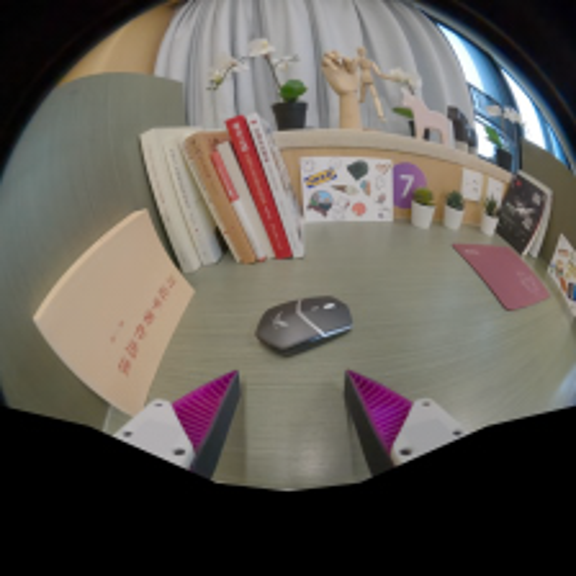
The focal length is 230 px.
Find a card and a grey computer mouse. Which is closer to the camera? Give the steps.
Card: pixel (348, 186), depth ≈ 45.0 cm
Grey computer mouse: pixel (304, 322), depth ≈ 22.7 cm
Comparison: 22.7 < 45.0
Answer: grey computer mouse
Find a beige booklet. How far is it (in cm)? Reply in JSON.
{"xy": [117, 304], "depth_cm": 18.8}
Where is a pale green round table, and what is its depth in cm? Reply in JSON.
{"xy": [387, 330], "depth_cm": 24.0}
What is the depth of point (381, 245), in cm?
39.2
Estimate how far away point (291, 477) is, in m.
0.129
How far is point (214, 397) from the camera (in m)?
0.117
